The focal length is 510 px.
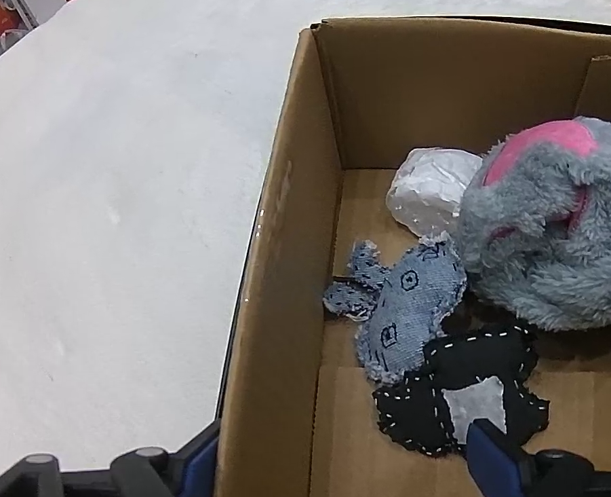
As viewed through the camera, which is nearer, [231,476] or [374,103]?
[231,476]

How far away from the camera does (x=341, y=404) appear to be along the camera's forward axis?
0.677ft

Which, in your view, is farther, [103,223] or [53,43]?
[53,43]

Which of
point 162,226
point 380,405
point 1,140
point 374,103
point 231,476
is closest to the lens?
point 231,476

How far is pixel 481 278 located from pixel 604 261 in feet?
0.17

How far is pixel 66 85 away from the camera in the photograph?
428 mm

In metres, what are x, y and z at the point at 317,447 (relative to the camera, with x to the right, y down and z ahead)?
(0.004, 0.083, 0.200)

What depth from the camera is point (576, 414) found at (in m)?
0.18

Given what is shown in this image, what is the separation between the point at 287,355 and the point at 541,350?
0.369 feet

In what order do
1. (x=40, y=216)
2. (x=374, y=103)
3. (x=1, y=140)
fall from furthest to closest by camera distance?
(x=1, y=140), (x=40, y=216), (x=374, y=103)

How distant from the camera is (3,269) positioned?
1.050 ft

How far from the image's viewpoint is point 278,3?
16.05 inches

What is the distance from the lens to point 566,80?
193 mm

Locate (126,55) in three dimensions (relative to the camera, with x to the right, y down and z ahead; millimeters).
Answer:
(-168, -182, 426)

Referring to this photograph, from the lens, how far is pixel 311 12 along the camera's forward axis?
0.39 metres

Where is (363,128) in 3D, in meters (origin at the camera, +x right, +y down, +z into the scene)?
(0.028, -0.059, 0.243)

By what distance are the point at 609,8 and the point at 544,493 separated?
0.39 m

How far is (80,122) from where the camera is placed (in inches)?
15.21

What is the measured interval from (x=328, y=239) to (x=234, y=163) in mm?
107

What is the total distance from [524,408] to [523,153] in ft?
0.31

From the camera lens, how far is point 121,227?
0.31 metres

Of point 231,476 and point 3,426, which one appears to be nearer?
point 231,476

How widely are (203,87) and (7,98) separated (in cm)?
26.4
